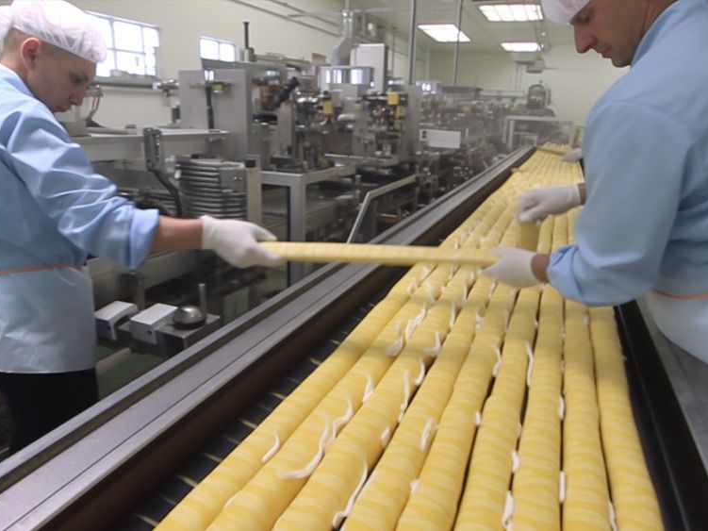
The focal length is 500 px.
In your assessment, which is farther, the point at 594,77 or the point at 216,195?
the point at 594,77

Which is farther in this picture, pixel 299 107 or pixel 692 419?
pixel 299 107

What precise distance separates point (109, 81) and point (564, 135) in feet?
25.3

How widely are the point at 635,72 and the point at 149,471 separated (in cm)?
98

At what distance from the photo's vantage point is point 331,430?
0.80 meters

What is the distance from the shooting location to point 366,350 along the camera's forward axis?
3.46 feet

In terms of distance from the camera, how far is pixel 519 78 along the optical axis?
40.0 feet

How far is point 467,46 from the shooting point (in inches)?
543

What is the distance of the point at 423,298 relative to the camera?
131 cm

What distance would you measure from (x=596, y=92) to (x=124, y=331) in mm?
14020

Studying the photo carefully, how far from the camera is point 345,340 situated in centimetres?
111

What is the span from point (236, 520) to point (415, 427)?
32cm

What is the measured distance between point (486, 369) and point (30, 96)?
1.15 metres

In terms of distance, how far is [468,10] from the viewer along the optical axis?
8666mm

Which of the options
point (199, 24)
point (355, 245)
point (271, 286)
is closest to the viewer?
point (355, 245)

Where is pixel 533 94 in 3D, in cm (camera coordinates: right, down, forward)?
(323, -307, 898)

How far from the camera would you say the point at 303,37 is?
28.6ft

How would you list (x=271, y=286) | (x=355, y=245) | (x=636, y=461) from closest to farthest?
(x=636, y=461) < (x=355, y=245) < (x=271, y=286)

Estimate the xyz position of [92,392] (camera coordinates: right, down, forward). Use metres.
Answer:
(-0.74, 0.36, 1.43)

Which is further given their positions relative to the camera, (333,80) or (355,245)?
(333,80)

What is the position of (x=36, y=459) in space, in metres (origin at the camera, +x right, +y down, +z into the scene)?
(-0.43, 0.26, 0.68)

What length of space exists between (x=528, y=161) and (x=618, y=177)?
4390 mm

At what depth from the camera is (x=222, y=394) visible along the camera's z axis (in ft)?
2.80
